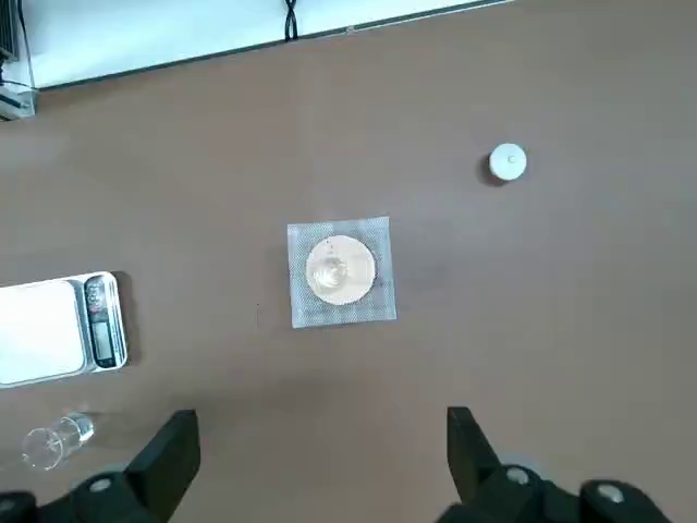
Which has the larger depth value, pixel <323, 316> or pixel <113, 228>? Reply in plain English. My answer is pixel <113, 228>.
Which has the larger depth value, pixel <180, 263> or pixel <161, 475>? Reply in plain English. My answer is pixel <180, 263>.
How far is pixel <382, 156> from where the picture was taken? Reply in plain English. It's about 0.636 m away.
Guess how far pixel <635, 268> is from the lens. Reply in plain English. Its depth is about 0.616 m.
How far away from the viewer does pixel <454, 389> sit? Reply in plain English. Its depth is about 0.626 m.
What is the true 3D distance from pixel <635, 268> to pixel <323, 316>? Reply in plain English. It comes to 0.466 m.
Distance of pixel <180, 263> relative to pixel <113, 228>? Reply in plain English. 0.120 m or so.
